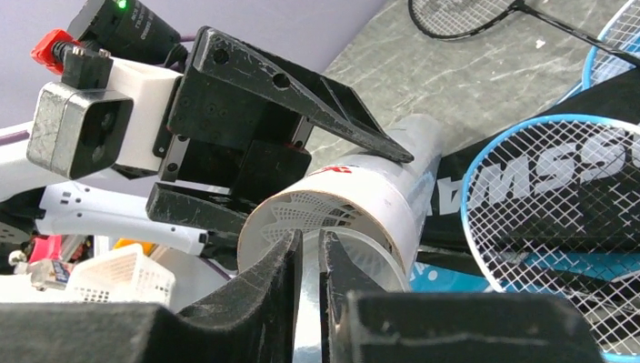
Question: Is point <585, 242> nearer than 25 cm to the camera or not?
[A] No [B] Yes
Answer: A

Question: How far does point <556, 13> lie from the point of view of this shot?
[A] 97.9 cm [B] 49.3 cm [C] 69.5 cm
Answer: B

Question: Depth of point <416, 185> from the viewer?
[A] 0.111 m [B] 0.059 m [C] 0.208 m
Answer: C

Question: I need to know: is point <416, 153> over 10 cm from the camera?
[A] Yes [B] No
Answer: A

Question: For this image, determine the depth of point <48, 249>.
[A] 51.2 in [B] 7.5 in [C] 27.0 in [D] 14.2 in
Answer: A

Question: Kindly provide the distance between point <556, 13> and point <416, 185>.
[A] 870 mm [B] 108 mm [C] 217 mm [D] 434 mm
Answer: D

